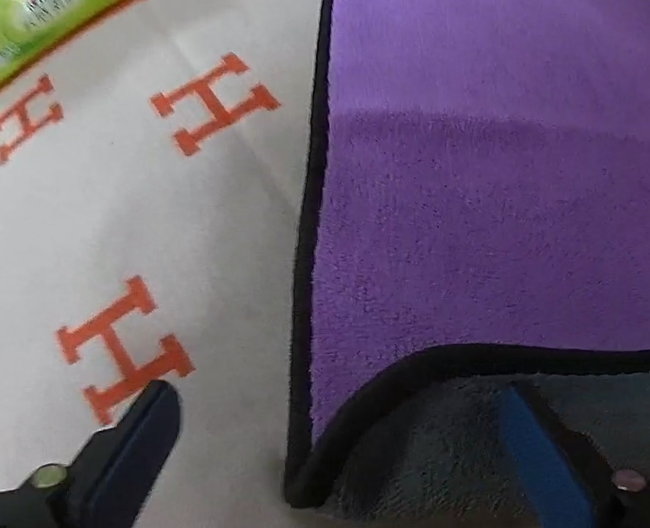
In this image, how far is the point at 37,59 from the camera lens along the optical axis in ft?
0.69

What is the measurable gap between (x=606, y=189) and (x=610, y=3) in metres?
0.14

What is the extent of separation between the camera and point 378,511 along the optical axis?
10.5 cm

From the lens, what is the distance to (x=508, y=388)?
0.335 feet

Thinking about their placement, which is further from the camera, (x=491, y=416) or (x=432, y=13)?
(x=432, y=13)

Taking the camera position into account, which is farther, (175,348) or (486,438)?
(175,348)

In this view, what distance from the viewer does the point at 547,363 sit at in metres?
0.12

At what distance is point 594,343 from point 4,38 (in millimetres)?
320

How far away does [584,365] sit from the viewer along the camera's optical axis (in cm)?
12.1

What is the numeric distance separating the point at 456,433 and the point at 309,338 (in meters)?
0.06

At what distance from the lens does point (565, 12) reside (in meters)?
0.18

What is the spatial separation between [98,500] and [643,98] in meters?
0.26

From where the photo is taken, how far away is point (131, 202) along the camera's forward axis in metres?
0.17

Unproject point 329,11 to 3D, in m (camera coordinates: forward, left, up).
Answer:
(0.192, -0.002, 0.122)

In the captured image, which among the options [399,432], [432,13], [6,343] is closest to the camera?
[399,432]

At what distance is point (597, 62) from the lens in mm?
174

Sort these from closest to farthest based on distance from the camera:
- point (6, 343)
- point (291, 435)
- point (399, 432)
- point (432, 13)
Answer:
point (399, 432)
point (291, 435)
point (6, 343)
point (432, 13)

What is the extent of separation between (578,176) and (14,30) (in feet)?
0.96

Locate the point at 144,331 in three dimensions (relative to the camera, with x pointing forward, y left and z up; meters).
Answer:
(0.155, 0.067, -0.025)

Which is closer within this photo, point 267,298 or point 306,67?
point 267,298

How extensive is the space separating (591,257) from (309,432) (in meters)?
0.12

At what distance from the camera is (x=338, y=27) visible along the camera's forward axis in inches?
7.37

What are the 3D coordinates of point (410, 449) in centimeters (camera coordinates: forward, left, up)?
(10.6, -2.2, -4.8)
